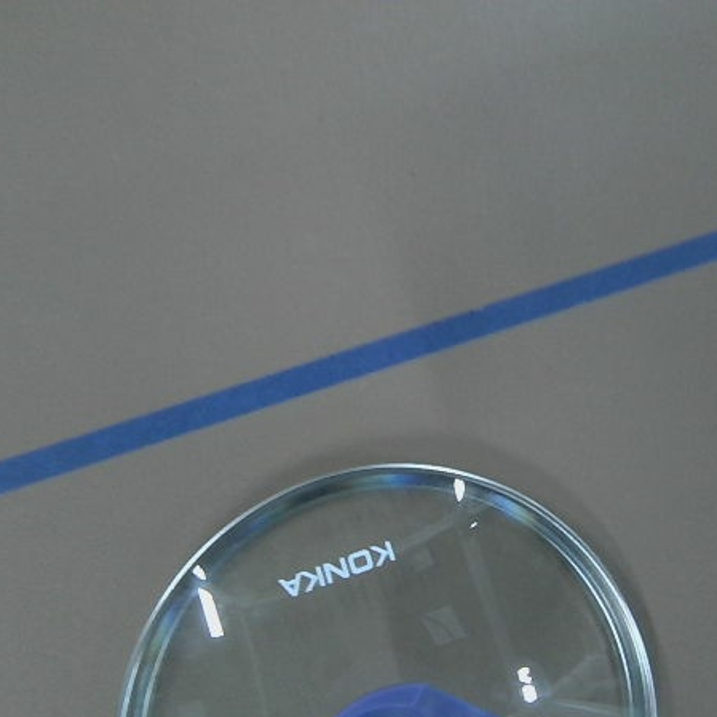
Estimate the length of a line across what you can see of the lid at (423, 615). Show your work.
Physical span: about 15.9 cm
Opposite edges: (152, 615), (631, 615)
Span in the image = 631 - 152 = 479 px
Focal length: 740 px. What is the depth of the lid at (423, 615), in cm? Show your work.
Distance from the camera = focal length * physical span / span in the image = 740 * 15.9 / 479 = 24.6 cm
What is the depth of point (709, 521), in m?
0.266
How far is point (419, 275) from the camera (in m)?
0.257
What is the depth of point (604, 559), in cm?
26.0
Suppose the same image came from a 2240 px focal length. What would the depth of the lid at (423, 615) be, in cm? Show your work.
Distance from the camera = focal length * physical span / span in the image = 2240 * 15.9 / 479 = 74.4 cm
